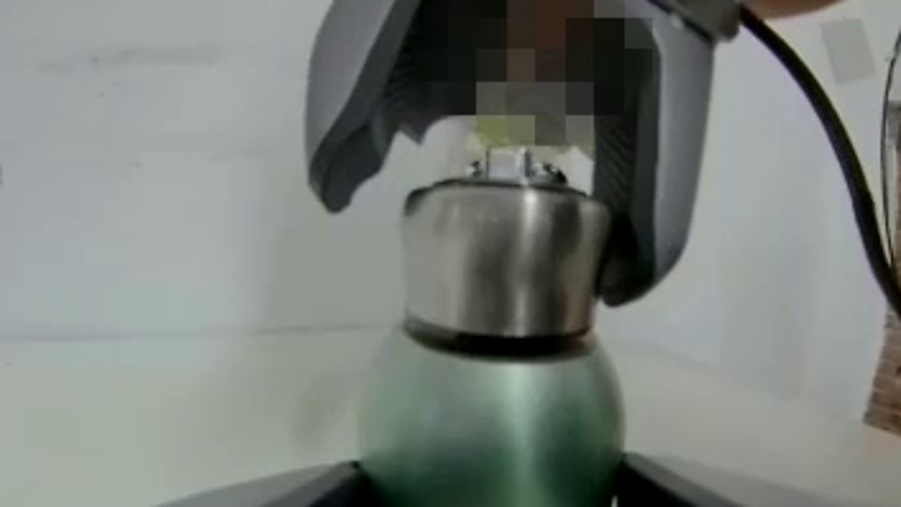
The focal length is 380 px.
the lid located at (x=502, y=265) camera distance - 9 cm
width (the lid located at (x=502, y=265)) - 5 cm
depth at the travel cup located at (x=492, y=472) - 9 cm
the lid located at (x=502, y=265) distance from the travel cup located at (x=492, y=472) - 5 cm
